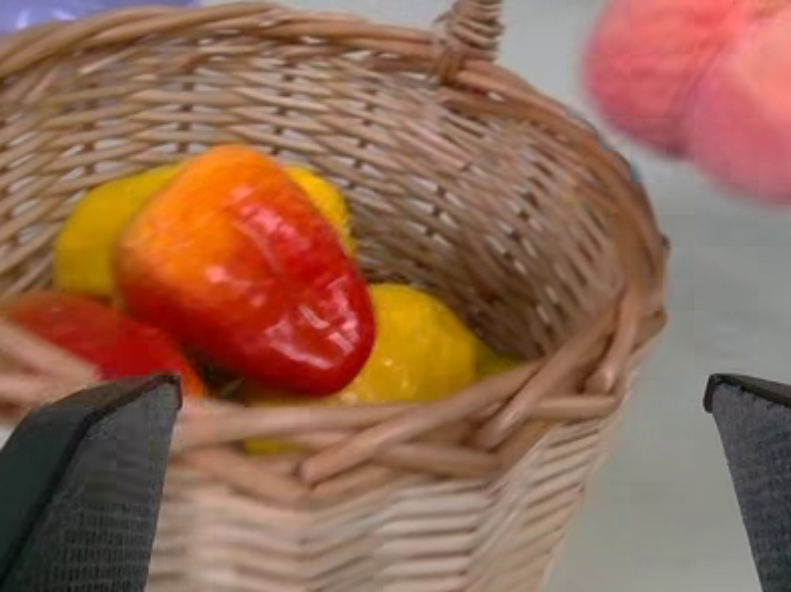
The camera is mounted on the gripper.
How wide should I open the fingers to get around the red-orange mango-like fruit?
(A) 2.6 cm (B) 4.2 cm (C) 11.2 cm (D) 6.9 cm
(D) 6.9 cm
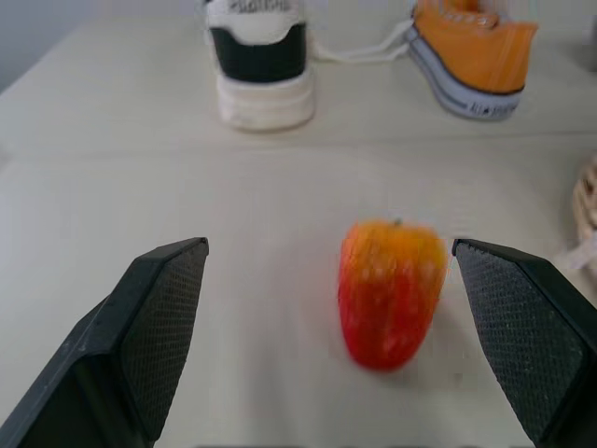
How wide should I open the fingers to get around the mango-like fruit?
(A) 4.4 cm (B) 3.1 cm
(A) 4.4 cm
